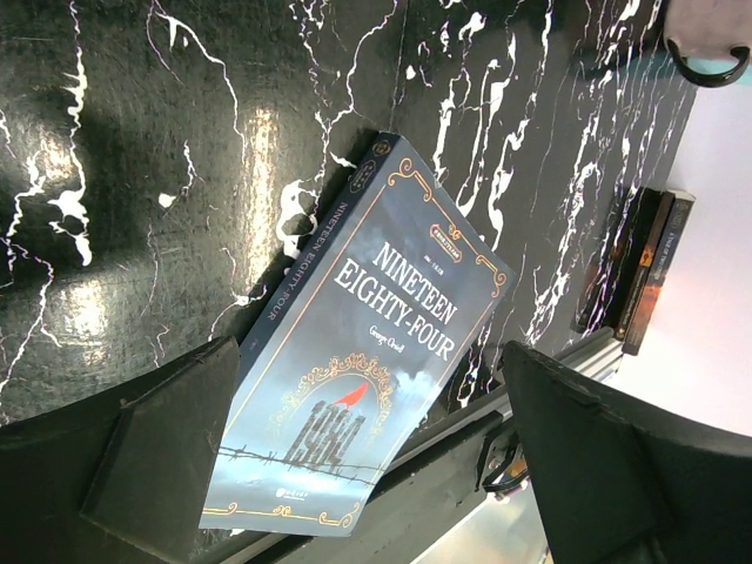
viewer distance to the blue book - 25.0cm.
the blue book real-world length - 20.9cm.
